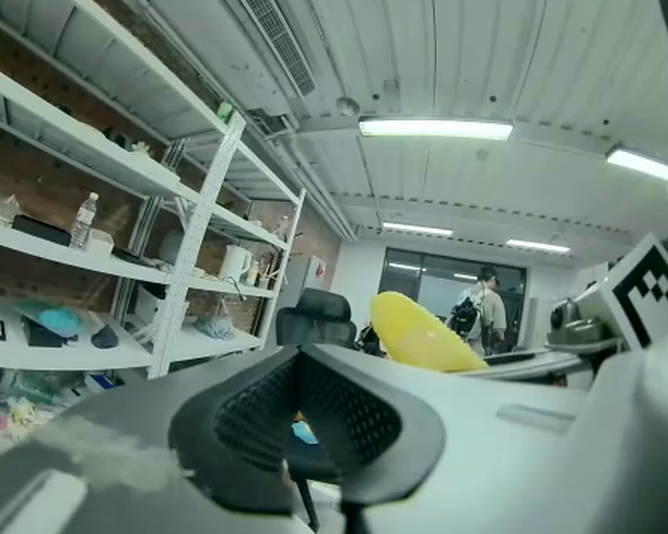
Prompt: The surface at (113, 270) further away than the surface at (118, 104)?
Response: No

Prompt: I'm wondering how far the surface at (414, 194) is from the surface at (420, 151). Answer in m.
Response: 0.994 meters

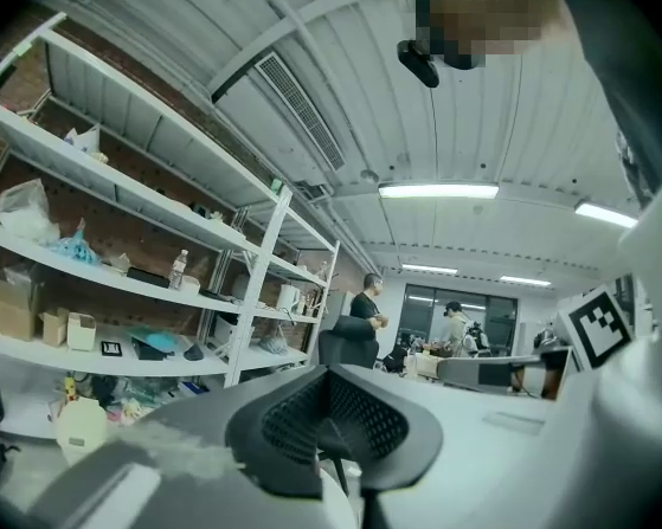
Prompt: The surface at (428, 301) further away than the surface at (483, 244)?
Response: Yes

Prompt: I'm wondering how far the surface at (303, 327) is from the surface at (428, 301). Answer in m.
Response: 3.621 meters

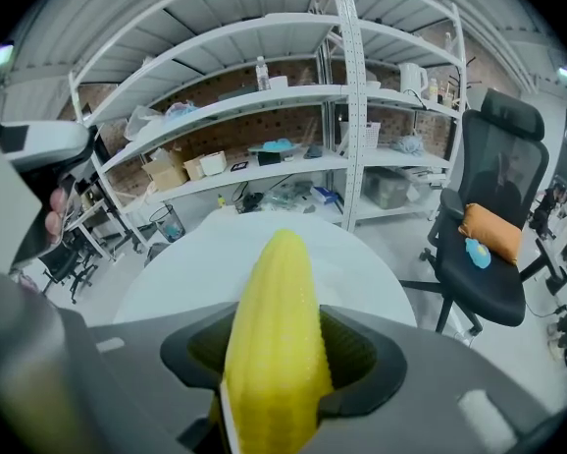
Prompt: The surface at (167, 165) further away than the surface at (386, 130)?
Response: No

Prompt: I'm wondering how far the surface at (167, 165) is from the surface at (400, 141). Answer in m.
Response: 1.669 meters

